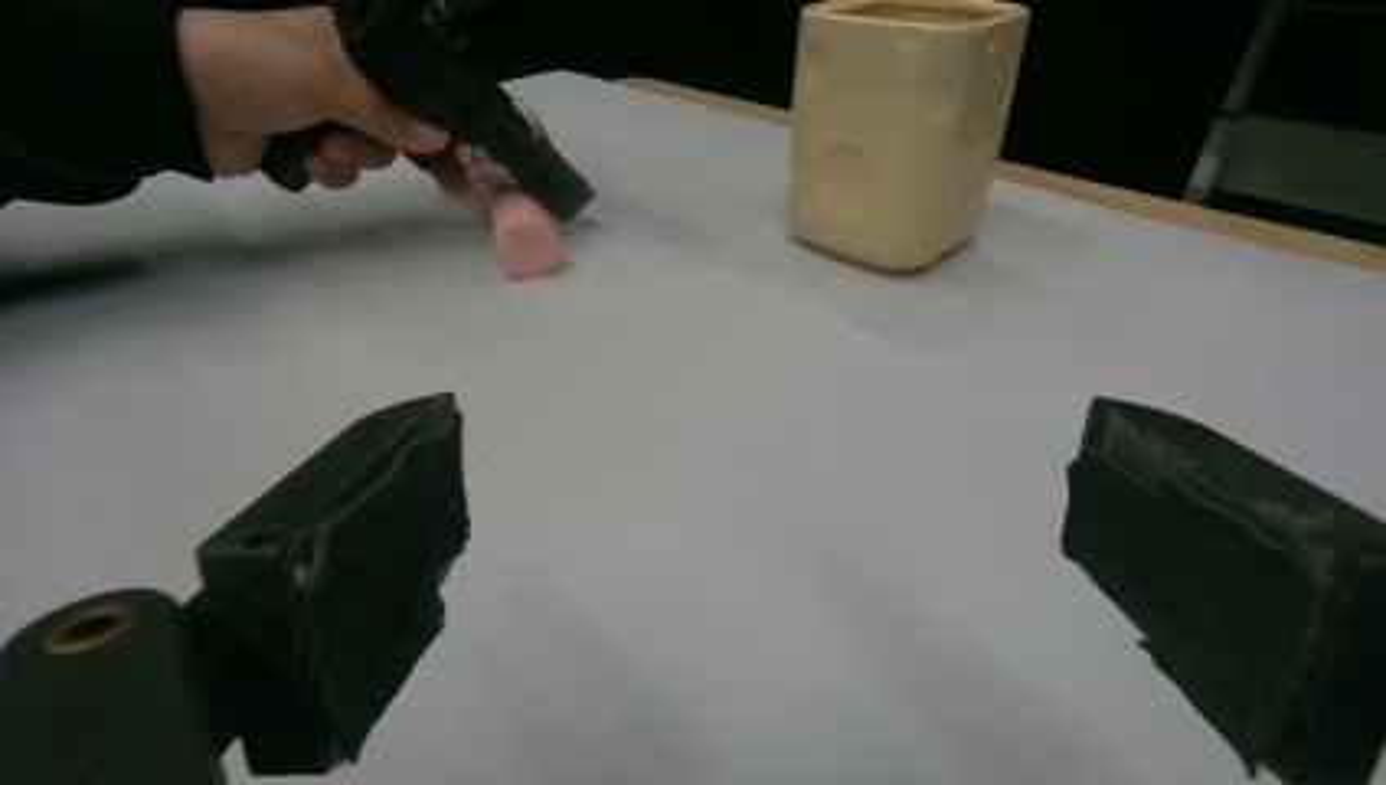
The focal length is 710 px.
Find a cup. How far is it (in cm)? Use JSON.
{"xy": [907, 63], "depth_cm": 28.3}
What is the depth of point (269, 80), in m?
0.297
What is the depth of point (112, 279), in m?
0.348
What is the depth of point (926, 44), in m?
0.276
